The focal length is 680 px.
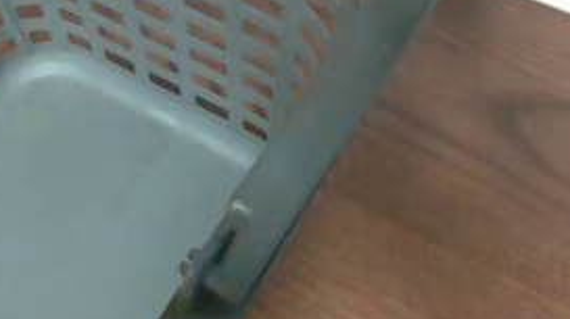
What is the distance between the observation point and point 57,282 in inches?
16.50

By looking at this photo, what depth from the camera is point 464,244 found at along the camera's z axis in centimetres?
45.1

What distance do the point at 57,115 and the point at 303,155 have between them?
0.334 metres

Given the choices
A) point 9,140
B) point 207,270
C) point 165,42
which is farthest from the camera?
point 9,140

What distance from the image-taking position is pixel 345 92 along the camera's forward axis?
0.176 meters

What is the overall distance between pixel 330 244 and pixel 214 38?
0.161 m

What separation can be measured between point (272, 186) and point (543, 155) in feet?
1.194

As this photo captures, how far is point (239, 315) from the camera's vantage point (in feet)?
0.507

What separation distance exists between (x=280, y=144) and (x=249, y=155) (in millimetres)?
284

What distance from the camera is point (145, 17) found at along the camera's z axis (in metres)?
0.388

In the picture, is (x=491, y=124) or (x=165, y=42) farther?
(x=491, y=124)

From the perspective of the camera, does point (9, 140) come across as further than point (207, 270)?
Yes

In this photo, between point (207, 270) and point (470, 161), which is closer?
point (207, 270)

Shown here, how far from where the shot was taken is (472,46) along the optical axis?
1.694ft

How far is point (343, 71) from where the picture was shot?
17.9cm

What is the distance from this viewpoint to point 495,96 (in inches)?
19.64

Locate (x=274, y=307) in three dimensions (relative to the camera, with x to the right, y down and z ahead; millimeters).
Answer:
(-8, 96, 431)

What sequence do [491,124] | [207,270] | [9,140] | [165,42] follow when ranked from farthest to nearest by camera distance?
[491,124] → [9,140] → [165,42] → [207,270]

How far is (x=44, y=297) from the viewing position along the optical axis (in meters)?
0.415

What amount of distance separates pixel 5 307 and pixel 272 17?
250mm

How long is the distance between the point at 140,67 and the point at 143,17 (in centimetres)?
5.4

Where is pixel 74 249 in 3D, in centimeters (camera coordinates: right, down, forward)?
(-13.7, 5.8, 42.8)

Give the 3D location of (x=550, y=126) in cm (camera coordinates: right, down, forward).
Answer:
(18.4, -2.2, 48.9)
